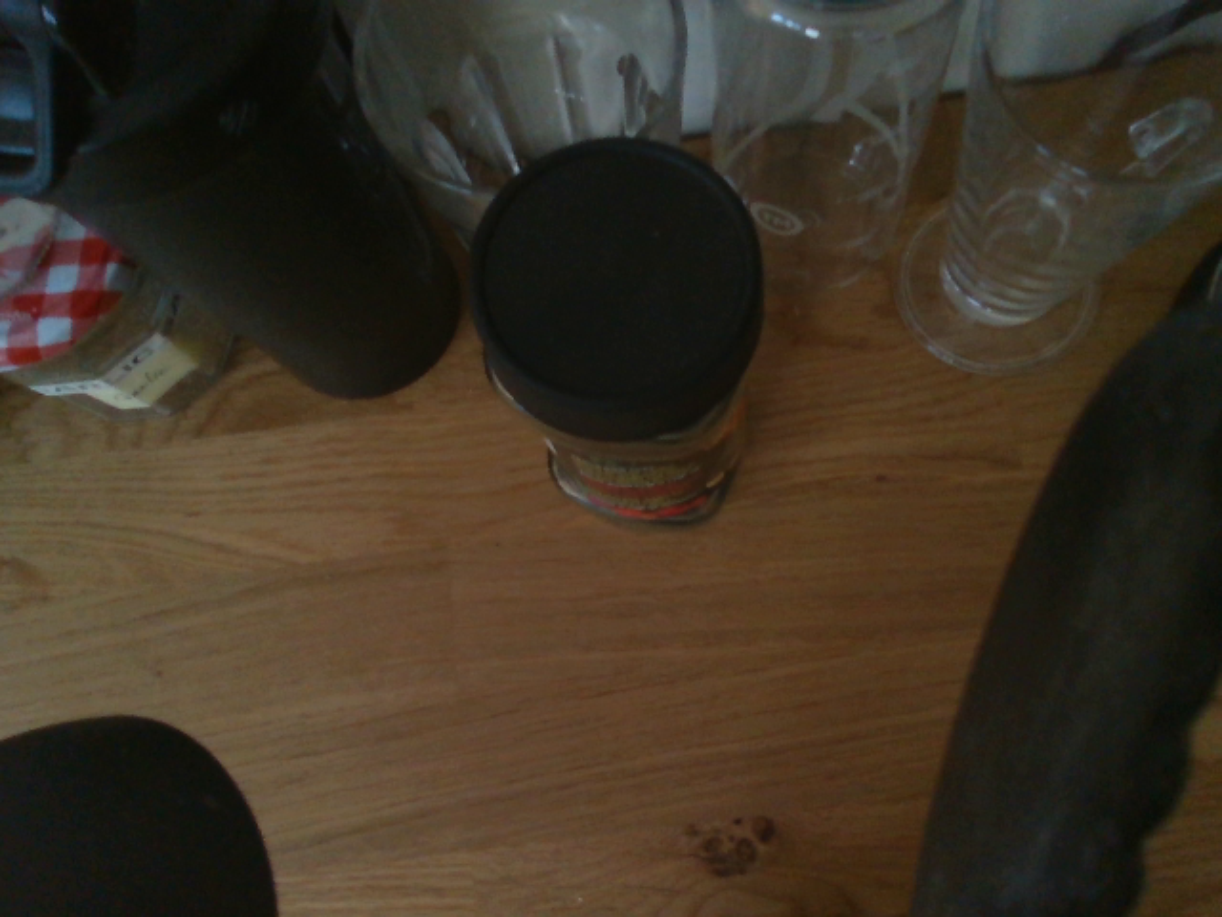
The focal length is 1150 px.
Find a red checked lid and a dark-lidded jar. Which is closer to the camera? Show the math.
Red checked lid: at (65, 276), depth: about 33.5 cm
Dark-lidded jar: at (617, 295), depth: about 25.3 cm
Compare the depths: 25.3 < 33.5
Closer to the camera: dark-lidded jar
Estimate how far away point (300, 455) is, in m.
0.419
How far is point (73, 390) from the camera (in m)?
0.380
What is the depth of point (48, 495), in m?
0.422
